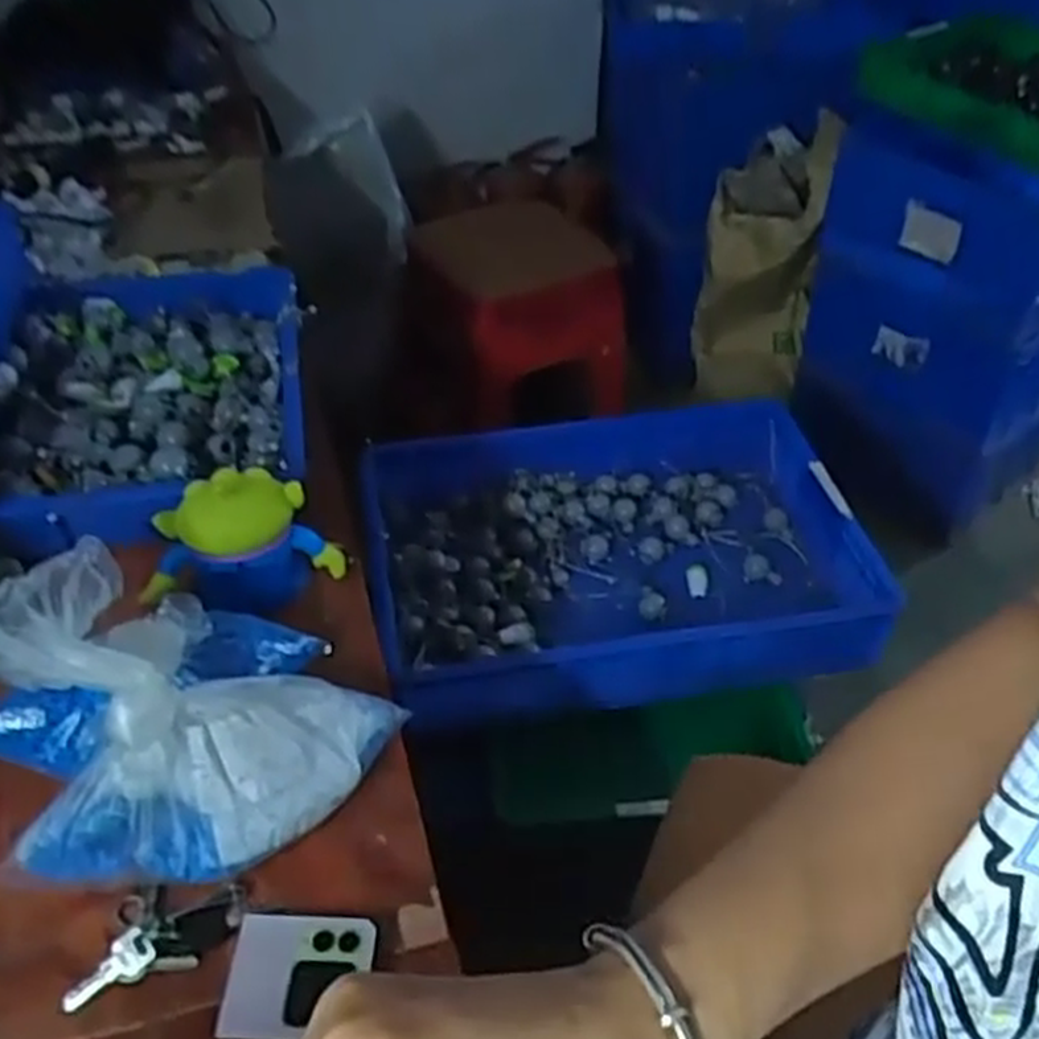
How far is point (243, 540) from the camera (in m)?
0.813
